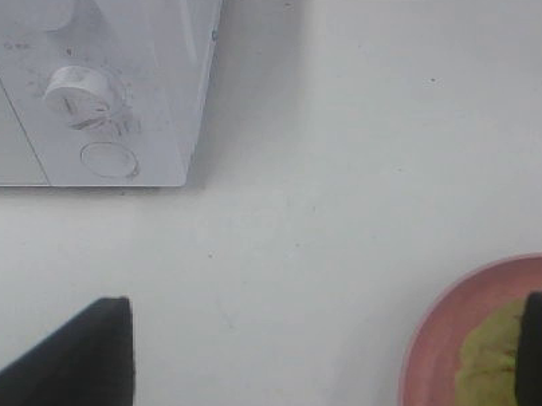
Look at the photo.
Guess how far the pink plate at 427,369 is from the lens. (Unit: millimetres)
380mm.

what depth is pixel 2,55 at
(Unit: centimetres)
38.4cm.

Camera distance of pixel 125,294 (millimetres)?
439mm.

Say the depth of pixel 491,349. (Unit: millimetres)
374mm.

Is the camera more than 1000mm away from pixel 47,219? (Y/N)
N.

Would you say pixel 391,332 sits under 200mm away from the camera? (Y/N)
N.

